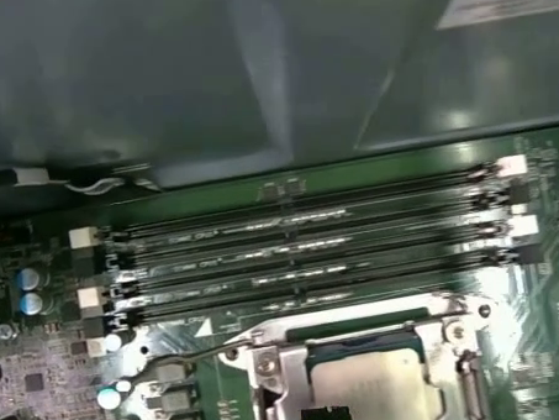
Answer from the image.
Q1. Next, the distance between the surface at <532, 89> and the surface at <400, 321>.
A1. 8.9 centimeters.

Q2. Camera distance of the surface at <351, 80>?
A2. 10.2 centimeters.

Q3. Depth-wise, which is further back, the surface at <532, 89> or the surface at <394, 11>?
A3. The surface at <532, 89>.

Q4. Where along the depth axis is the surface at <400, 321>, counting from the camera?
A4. 17.5 centimeters.

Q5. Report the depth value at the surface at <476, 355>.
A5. 16.9 centimeters.

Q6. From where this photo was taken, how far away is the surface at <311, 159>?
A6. 17.7 centimeters.

